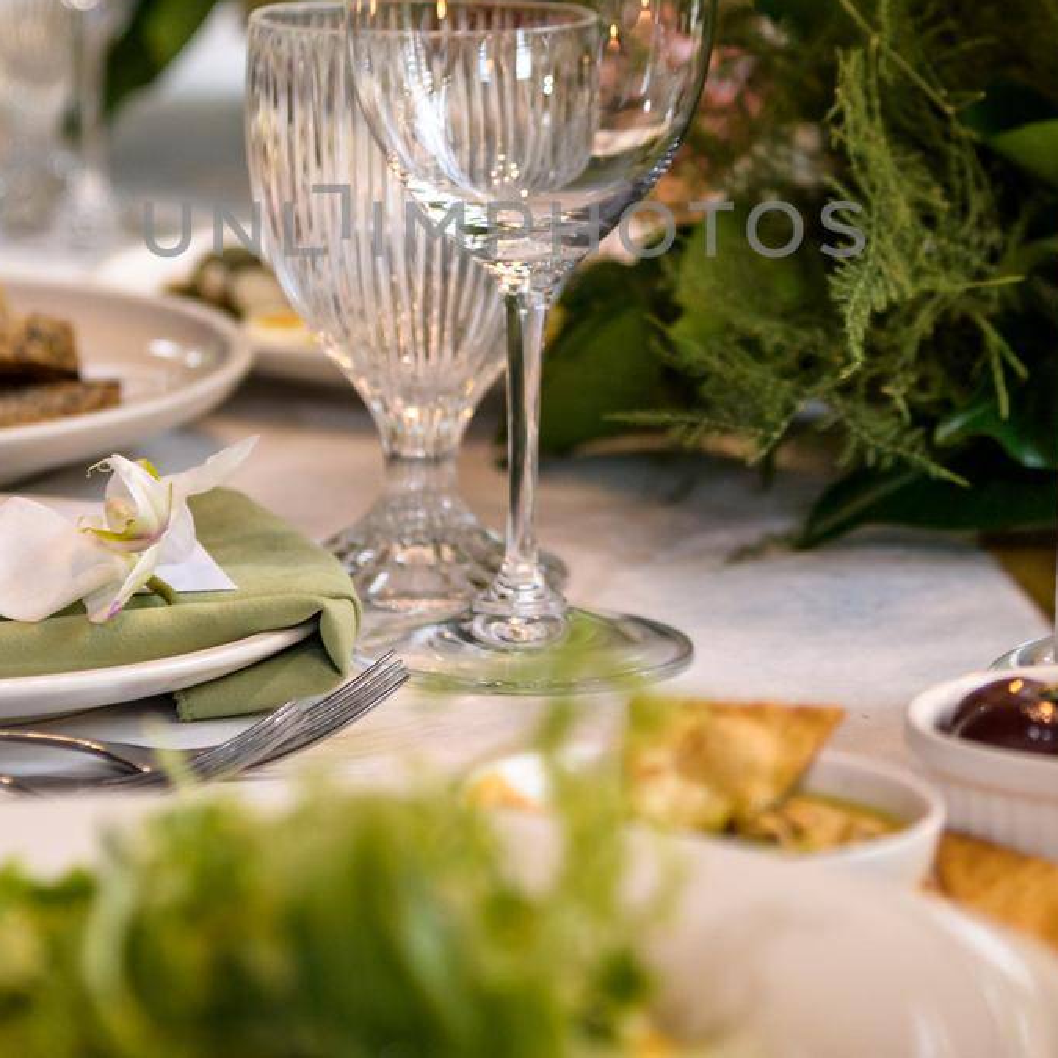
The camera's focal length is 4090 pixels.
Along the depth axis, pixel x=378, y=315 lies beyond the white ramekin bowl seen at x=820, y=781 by 22.7 cm.
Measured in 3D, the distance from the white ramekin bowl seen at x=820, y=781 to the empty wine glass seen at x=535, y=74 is 19.5 cm.
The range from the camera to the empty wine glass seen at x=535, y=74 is 90.3 cm.
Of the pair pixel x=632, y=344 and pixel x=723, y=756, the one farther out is pixel x=632, y=344.
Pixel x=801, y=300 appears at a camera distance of 106.4 cm.
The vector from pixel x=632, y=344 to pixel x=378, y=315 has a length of 12.4 cm.
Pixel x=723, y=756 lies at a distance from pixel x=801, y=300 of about 30.2 cm.
